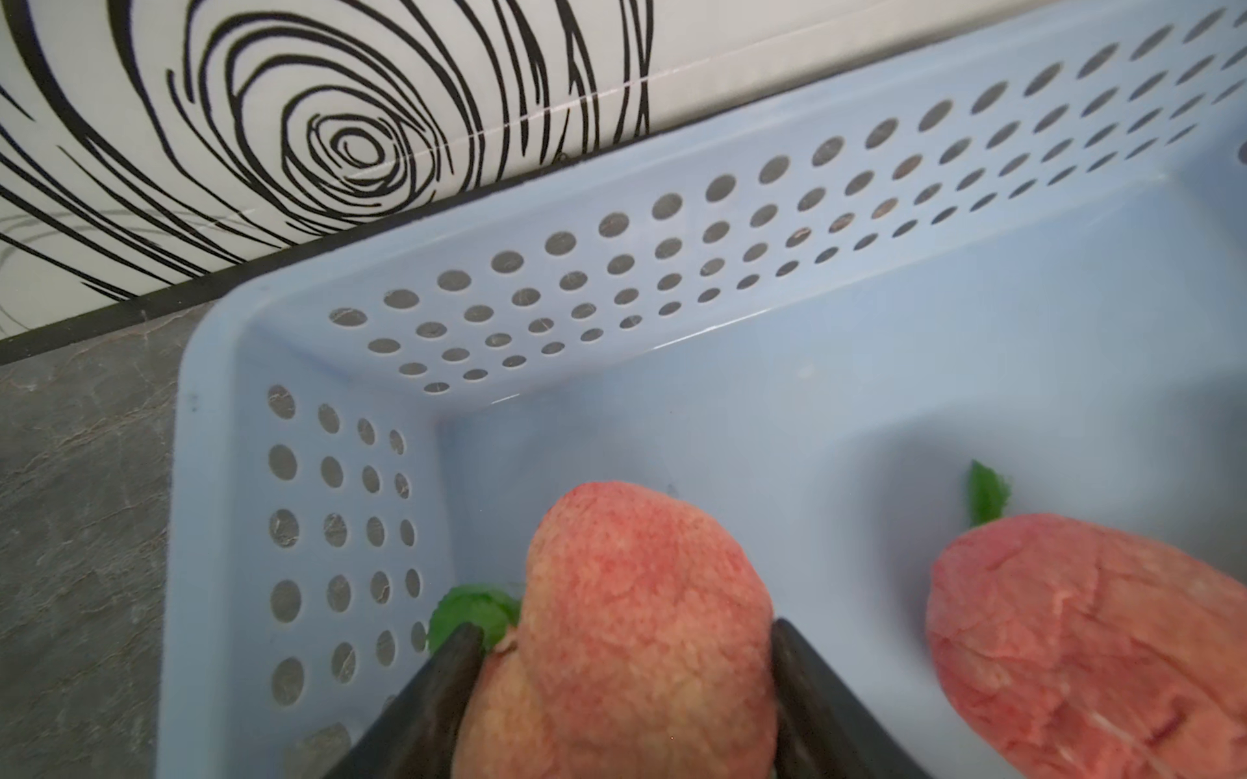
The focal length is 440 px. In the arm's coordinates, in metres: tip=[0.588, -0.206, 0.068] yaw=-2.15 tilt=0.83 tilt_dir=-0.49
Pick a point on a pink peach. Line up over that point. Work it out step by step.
Pink peach: at (634, 553)
Spot straight below the gripper: (620, 639)
Offset right in the picture ≈ 0.004 m
Offset up in the picture ≈ 0.016 m
Picture right, in the arm's axes = (cos(yaw), sin(yaw)) = (cos(-2.15), sin(-2.15)) = (-0.547, -0.837)
Picture up, in the arm's axes = (-sin(yaw), cos(yaw)) = (0.837, -0.547)
Move = offset right × picture right + offset up × picture up = 0.004 × (-0.547, -0.837) + 0.016 × (0.837, -0.547) = (0.011, -0.012) m
Target = tip + move = (0.588, -0.206) + (0.011, -0.012) = (0.599, -0.218) m
Length of the move = √(0.011² + (-0.012)²) = 0.016 m
Lined up already (within 0.02 m)? 0.016 < 0.02, so yes
